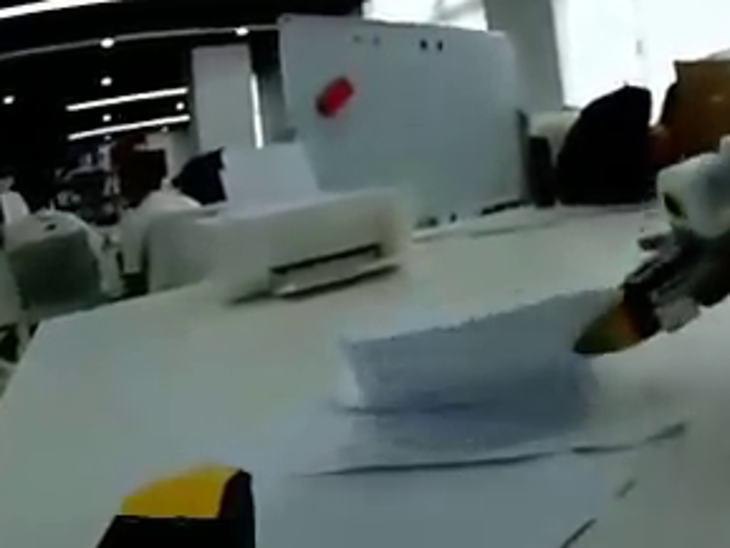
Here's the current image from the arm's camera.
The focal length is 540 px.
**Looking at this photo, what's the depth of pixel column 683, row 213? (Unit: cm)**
~33.7 centimeters

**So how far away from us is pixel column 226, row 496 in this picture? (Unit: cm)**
~9.9 centimeters

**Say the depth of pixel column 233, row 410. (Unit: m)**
~0.502 meters

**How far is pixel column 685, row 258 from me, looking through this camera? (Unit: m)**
~0.355 meters

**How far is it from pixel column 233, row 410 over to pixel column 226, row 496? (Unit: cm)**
~42.5 centimeters

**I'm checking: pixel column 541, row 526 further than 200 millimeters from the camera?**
yes

